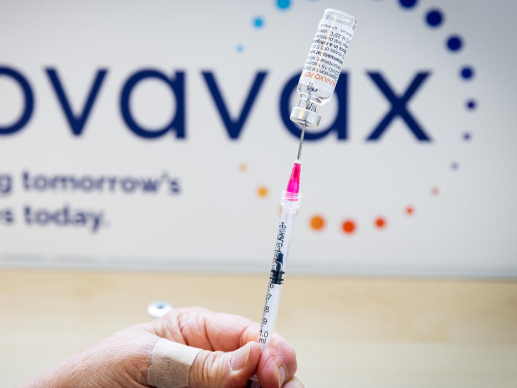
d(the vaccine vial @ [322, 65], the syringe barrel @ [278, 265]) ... 4 inches
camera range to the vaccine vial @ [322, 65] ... 13 inches
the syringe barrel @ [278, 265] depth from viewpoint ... 13 inches
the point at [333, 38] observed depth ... 13 inches
